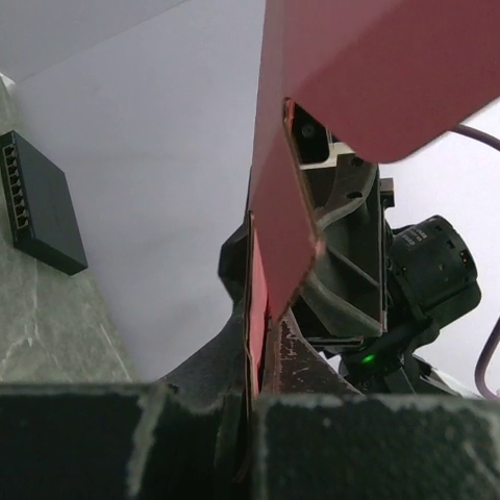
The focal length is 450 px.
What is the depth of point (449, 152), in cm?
69.1
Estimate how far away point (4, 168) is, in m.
0.52
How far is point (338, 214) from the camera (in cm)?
19.7
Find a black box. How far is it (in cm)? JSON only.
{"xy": [44, 228], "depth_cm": 50.1}
